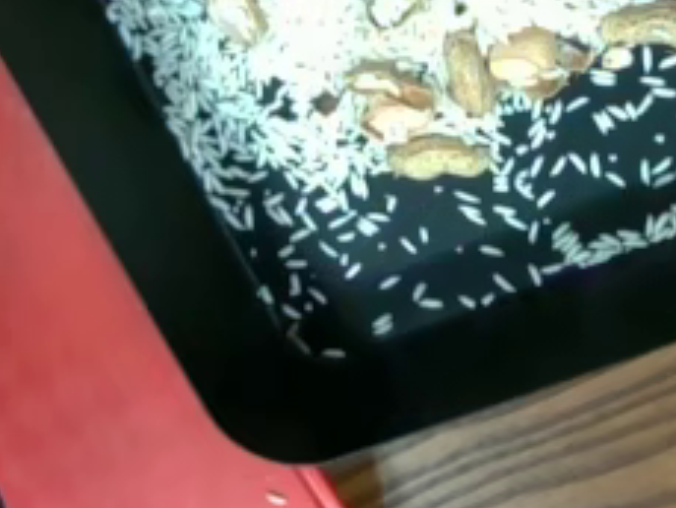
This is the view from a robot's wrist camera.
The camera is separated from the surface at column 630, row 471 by 28.6 cm.
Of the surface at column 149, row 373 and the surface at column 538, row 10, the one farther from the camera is the surface at column 149, row 373.
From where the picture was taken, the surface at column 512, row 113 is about 24.7 cm away.
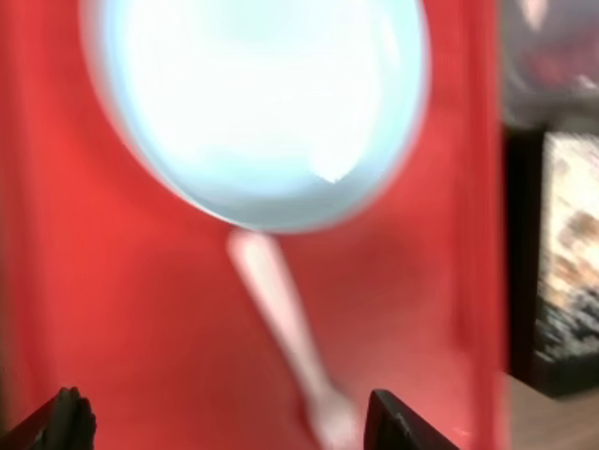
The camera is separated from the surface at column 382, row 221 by 32.5 cm.
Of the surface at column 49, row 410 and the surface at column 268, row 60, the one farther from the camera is the surface at column 268, row 60.
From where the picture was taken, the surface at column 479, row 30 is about 35.1 cm away.
